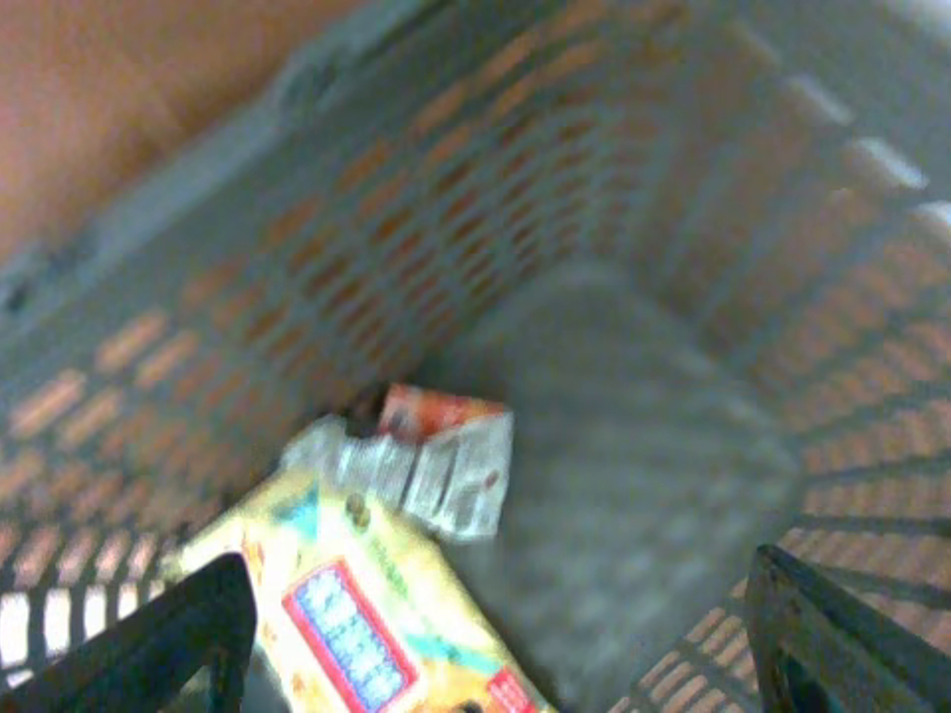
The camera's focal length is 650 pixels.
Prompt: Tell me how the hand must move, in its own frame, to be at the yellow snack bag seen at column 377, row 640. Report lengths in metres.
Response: left by 0.070m, then down by 0.226m, then forward by 0.180m

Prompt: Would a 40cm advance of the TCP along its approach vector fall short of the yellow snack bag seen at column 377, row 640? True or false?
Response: false

